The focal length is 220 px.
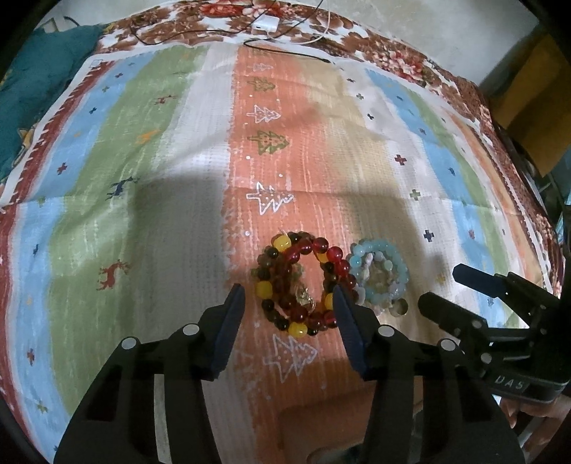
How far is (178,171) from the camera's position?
178mm

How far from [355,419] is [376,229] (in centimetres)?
18.8

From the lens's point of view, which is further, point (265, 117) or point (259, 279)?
point (265, 117)

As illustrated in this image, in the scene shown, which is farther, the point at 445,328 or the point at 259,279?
the point at 259,279

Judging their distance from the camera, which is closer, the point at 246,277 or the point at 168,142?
the point at 246,277

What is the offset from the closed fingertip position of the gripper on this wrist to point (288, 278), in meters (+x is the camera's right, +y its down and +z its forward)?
(0.000, -0.001, 0.042)

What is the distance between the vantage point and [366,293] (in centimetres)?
18.5

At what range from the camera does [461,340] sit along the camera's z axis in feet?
0.29

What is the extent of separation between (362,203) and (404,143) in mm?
174

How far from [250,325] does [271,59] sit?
1.412ft

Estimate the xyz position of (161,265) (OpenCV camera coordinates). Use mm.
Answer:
(-101, 23, 151)

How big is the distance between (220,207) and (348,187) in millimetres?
135

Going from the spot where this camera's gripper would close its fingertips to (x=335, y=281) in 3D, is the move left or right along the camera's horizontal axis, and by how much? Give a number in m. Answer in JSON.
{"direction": "right", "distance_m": 0.039}

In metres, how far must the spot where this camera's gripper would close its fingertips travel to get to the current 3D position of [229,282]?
0.06

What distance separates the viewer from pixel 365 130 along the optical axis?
0.29 meters

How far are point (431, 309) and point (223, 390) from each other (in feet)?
0.51

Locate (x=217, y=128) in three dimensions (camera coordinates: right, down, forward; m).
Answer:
(-0.082, -0.122, 0.219)

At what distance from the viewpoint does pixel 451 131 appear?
43.2 cm

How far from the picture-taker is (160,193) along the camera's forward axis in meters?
0.17

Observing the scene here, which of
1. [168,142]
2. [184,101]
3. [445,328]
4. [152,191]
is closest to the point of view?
[445,328]

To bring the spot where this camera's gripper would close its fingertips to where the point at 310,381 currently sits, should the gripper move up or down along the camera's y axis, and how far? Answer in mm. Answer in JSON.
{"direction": "down", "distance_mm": 79}

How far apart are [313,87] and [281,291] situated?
32.7 cm

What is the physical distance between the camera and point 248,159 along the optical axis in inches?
7.99

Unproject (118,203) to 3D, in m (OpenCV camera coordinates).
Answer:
(-0.151, -0.029, 0.149)

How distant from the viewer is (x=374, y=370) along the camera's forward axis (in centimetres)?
6.0

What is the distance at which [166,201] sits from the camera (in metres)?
0.17

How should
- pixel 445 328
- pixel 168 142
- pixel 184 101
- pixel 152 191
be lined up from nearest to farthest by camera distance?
pixel 445 328, pixel 152 191, pixel 168 142, pixel 184 101
